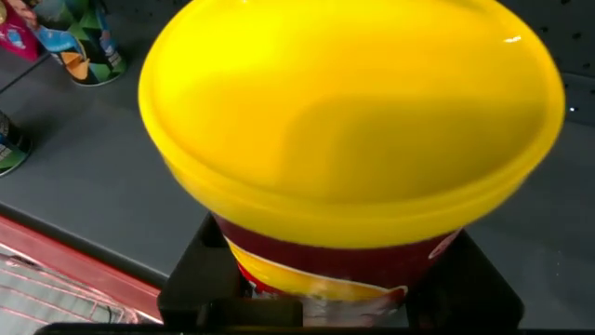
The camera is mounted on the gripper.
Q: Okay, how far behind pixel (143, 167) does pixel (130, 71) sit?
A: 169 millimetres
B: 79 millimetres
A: B
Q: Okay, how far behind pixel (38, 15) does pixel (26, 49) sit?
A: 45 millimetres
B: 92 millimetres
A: B
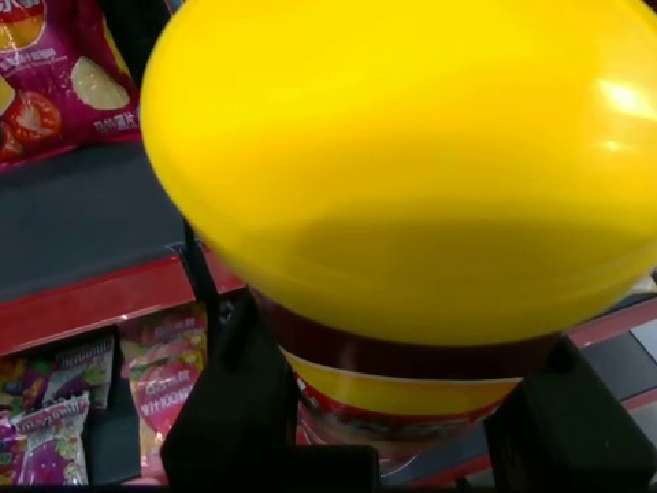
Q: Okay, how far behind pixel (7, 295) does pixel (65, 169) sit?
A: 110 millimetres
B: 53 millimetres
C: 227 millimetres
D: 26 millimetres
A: A
